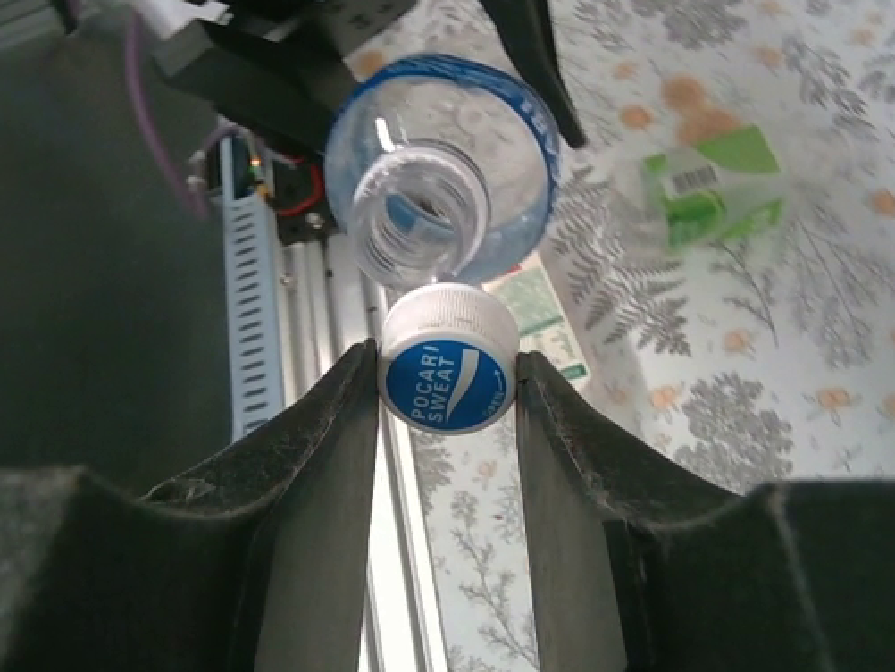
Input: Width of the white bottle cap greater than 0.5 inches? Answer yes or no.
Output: Yes.
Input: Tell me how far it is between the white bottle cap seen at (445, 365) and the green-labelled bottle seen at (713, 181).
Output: Roughly 13.1 inches in a straight line.
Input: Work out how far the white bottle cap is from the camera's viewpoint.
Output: The camera is 5.4 inches from the white bottle cap.
